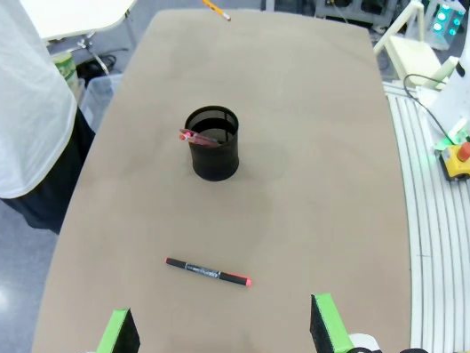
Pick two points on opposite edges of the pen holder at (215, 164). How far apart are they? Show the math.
Physical size ≈ 12.5 cm
Edge pixels: (211, 106), (211, 180)
Size in the image = 180 − 106 = 74 px
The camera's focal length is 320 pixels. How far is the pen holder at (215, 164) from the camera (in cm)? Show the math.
Distance = focal length × physical size / size in the image = 320 × 12.5 / 74 = 54.1 cm
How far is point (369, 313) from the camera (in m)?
0.446
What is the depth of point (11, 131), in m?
0.524
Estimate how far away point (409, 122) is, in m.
0.748
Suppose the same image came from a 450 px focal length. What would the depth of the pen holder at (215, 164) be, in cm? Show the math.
Distance = focal length × physical size / size in the image = 450 × 12.5 / 74 = 76.0 cm
